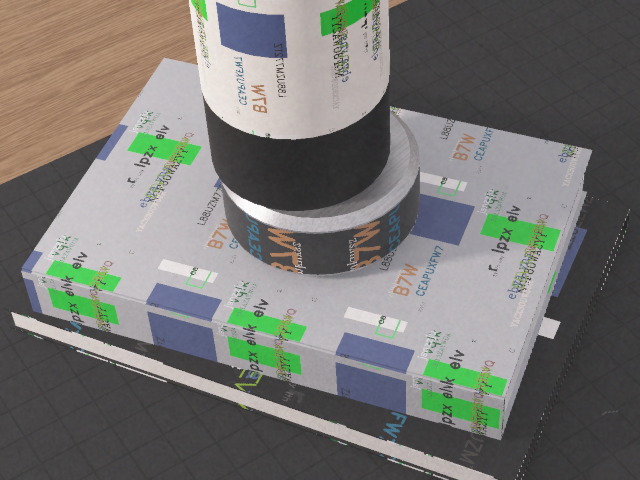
- how far away is the book near (329, 332) from the camera in this shot
- 58.3 cm
- Estimate how far pixel (95, 321) lies from the book near (329, 332) in the physical scene.
- 10.9 cm
- How far away does pixel (317, 62) sit from the point where this was shot?
- 52.6 cm
- Would pixel (39, 25) be more than 79 cm from the camera in this shot? Return a boolean.
- true
- Distance of pixel (466, 181) from the lens?
- 63.8 cm
- Which is closer: pixel (177, 21), pixel (403, 263)?
- pixel (403, 263)
- Check whether the distance from the camera to pixel (95, 321) is below 36 cm. Return a boolean.
- false
- Please report the distance between the lens and pixel (602, 275).
- 65.0 cm
